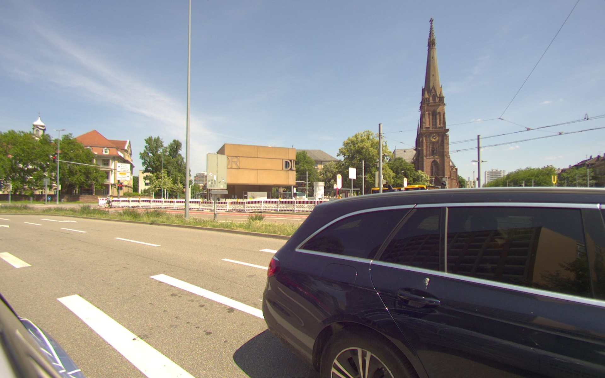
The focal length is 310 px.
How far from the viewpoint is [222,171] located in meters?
15.1

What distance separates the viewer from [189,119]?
16.4 m

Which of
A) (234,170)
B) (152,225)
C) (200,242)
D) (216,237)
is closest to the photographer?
(200,242)

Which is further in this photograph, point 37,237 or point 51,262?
point 37,237

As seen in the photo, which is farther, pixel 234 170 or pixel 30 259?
pixel 234 170

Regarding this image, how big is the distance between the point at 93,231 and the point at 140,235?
2955 millimetres

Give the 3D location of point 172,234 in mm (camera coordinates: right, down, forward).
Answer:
(-4667, 1707, 11742)

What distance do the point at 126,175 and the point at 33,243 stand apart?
38.4 meters

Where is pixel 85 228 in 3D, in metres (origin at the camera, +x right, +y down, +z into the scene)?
(-9.84, 1.85, 14.58)

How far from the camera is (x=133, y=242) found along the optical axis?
32.8 feet

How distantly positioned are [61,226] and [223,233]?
10416 mm

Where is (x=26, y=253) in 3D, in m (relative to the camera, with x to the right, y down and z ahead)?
(-7.15, 1.69, 8.30)

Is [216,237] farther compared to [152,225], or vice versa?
[152,225]

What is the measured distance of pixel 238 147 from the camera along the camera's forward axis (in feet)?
125

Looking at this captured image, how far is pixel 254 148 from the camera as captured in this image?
38801mm

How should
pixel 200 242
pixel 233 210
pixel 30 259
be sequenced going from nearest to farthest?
1. pixel 30 259
2. pixel 200 242
3. pixel 233 210

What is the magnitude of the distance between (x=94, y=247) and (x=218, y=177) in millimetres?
6518

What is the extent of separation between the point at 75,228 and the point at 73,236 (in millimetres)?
3633

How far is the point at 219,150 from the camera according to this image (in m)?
41.7

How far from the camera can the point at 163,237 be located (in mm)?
10971

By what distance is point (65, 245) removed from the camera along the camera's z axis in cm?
959

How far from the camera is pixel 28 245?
974cm

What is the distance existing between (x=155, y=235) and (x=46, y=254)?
3.64 metres
